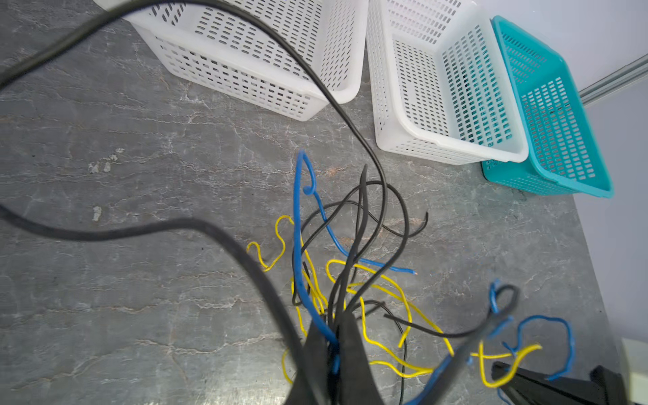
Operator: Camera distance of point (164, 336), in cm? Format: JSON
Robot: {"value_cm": 22.5}
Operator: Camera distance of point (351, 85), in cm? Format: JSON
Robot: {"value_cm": 26.4}
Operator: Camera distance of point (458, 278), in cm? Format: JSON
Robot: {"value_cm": 38.0}
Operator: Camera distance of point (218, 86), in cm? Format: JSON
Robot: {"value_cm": 30.0}
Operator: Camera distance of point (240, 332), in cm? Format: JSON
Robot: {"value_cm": 24.8}
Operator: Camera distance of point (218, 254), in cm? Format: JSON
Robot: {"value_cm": 26.1}
